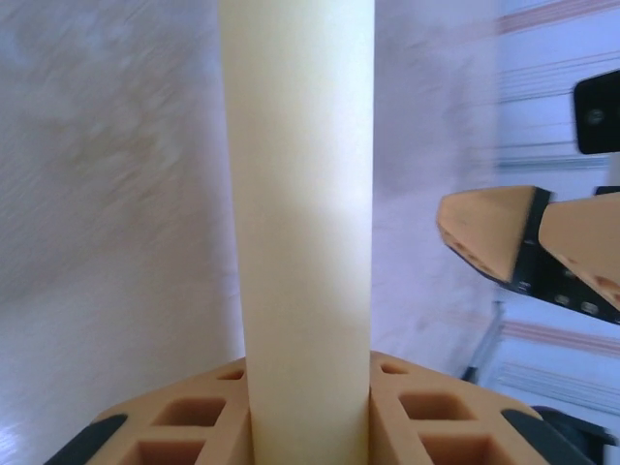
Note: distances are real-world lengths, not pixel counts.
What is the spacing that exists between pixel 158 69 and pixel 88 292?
85 mm

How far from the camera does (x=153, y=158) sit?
14.2cm

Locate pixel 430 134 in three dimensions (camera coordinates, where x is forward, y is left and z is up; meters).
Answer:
(0.365, -0.121, 0.093)

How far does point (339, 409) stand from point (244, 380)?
2.5 cm

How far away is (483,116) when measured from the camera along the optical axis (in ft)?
1.72

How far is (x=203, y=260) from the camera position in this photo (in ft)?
0.53

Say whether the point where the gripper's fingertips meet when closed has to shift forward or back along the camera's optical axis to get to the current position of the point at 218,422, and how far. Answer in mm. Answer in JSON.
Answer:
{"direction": "back", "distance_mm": 32}

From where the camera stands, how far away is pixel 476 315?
549mm

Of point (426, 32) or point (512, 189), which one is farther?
point (426, 32)

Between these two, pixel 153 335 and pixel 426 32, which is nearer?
pixel 153 335

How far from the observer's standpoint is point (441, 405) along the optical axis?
0.07 metres

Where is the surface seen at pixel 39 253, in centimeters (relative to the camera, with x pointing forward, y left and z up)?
(11.4, 8.2, -0.7)

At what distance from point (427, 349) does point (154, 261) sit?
0.33m

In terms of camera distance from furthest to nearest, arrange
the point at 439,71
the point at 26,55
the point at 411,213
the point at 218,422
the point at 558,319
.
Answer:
the point at 558,319 → the point at 439,71 → the point at 411,213 → the point at 26,55 → the point at 218,422

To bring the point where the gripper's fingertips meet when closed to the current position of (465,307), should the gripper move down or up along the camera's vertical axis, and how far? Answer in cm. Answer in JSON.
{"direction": "down", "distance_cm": 6.9}

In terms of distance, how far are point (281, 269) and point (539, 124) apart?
66.7cm

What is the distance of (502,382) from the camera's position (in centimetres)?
71.7

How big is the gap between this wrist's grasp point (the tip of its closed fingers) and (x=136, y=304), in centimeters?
7.9

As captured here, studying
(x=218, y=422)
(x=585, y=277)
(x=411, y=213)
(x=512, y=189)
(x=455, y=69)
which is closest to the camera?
(x=218, y=422)

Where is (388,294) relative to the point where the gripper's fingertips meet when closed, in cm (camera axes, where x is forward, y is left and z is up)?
(21.8, -6.8, -1.8)

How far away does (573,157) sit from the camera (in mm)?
568

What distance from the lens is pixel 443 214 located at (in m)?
0.20

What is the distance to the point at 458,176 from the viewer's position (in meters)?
0.45

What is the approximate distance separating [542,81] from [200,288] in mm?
625

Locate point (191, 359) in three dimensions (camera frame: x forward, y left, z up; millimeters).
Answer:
(161, 49, -55)

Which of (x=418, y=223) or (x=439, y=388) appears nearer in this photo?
(x=439, y=388)

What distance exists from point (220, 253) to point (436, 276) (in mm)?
295
